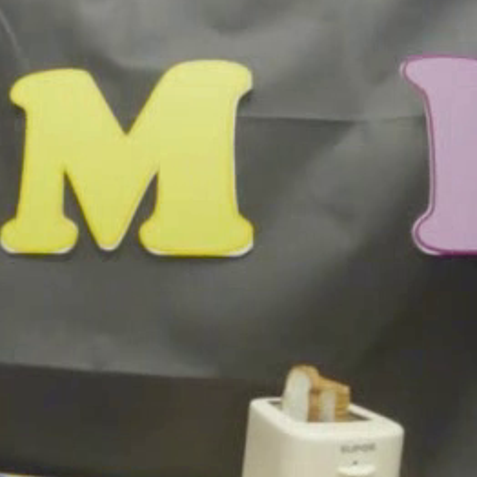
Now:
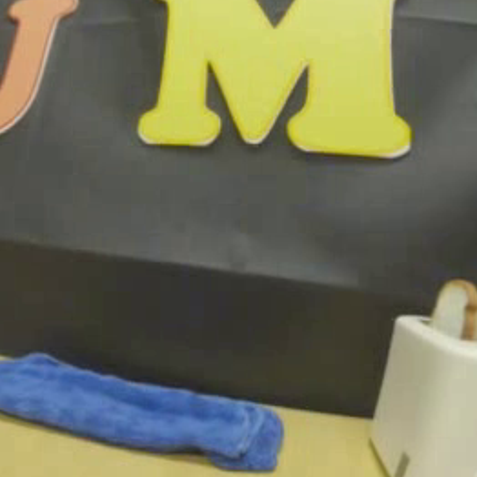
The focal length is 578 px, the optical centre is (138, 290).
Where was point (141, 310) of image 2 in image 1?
[13, 407]
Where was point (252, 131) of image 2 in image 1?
[106, 238]
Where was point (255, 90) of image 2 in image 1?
[108, 197]
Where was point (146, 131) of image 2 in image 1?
[8, 241]
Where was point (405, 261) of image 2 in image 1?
[255, 348]
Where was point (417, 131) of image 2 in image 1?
[259, 229]
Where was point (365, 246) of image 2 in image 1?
[217, 338]
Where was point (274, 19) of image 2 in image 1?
[125, 125]
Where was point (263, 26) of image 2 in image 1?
[115, 133]
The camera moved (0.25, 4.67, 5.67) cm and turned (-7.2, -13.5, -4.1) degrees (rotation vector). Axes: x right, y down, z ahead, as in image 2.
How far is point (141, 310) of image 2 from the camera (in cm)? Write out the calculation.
Match in image 1: (13, 407)
Lens distortion: too large to triangulate
Depth ~ 72.8 cm
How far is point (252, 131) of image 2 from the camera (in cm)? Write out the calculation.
Match in image 1: (106, 238)
Lens distortion: too large to triangulate
Depth ~ 66.7 cm
